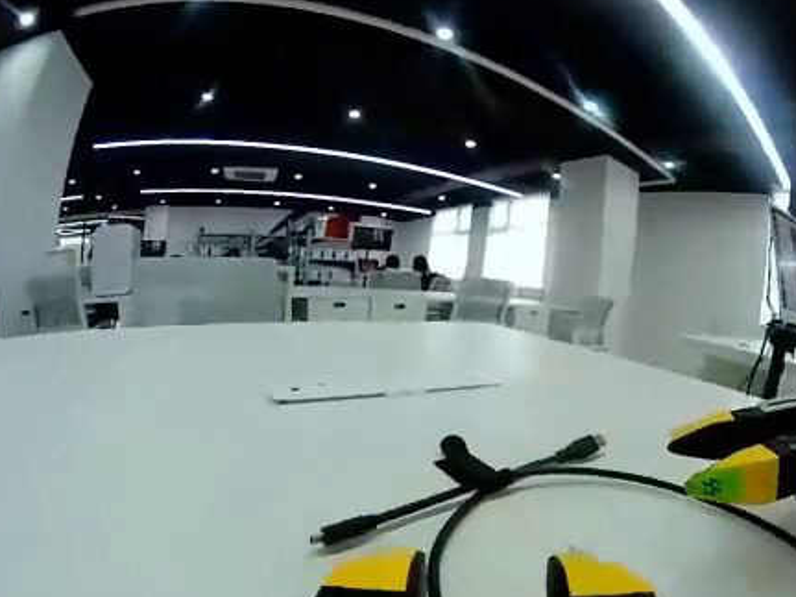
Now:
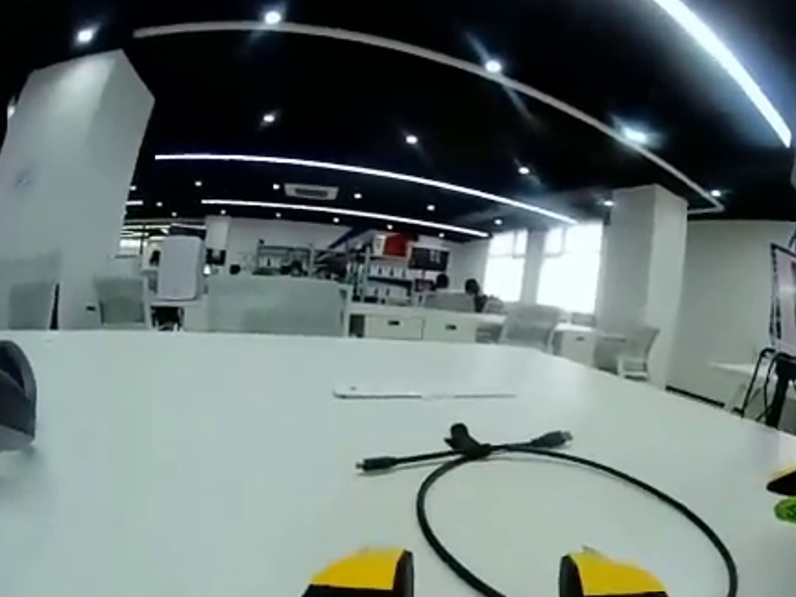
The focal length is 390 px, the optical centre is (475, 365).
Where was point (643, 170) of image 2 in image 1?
[595, 143]
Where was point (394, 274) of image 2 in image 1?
[336, 256]
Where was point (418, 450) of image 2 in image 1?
[406, 488]
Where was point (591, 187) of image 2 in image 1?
[539, 160]
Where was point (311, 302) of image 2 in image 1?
[251, 288]
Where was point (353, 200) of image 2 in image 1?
[294, 181]
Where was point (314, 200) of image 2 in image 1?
[254, 183]
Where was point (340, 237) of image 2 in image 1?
[281, 221]
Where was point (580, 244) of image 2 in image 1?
[526, 218]
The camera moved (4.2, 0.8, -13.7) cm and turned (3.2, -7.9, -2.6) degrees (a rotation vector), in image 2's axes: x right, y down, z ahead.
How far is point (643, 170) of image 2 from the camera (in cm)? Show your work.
In image 1: (595, 143)
Lens distortion: too large to triangulate
Estimated depth ≈ 383.7 cm
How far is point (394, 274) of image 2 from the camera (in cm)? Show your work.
In image 1: (336, 256)
Lens distortion: too large to triangulate
Estimated depth ≈ 574.0 cm
